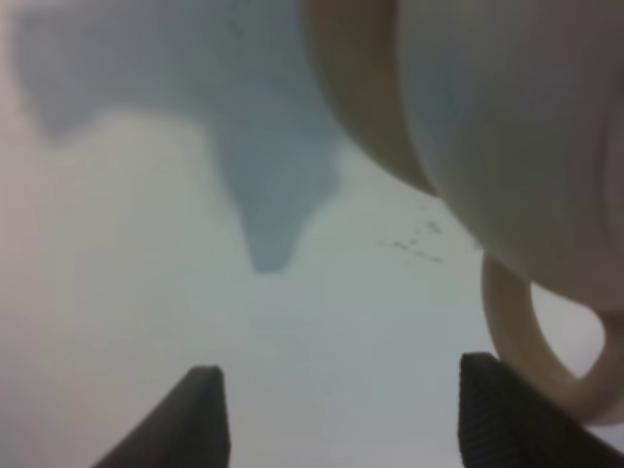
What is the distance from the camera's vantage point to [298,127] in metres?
0.12

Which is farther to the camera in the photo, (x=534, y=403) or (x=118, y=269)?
(x=118, y=269)

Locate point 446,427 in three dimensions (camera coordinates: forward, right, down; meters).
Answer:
(0.210, 0.048, 0.067)

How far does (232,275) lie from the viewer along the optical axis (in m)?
0.15

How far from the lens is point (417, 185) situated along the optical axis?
5.37 inches

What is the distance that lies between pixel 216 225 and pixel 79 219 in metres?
0.03

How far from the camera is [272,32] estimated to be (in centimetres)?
10.9

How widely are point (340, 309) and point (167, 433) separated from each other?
81 millimetres

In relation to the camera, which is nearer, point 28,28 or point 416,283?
point 28,28

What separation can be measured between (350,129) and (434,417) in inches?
4.82

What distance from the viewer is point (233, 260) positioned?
5.85 inches

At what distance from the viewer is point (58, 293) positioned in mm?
153

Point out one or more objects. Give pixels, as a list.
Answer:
- brown teapot [517, 128]

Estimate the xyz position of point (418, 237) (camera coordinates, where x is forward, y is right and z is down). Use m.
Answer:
(0.147, 0.027, 0.000)

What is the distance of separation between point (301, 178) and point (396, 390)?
3.65 inches

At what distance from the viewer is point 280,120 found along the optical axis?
122 mm

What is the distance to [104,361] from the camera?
17.3 cm

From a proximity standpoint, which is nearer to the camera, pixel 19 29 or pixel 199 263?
pixel 19 29
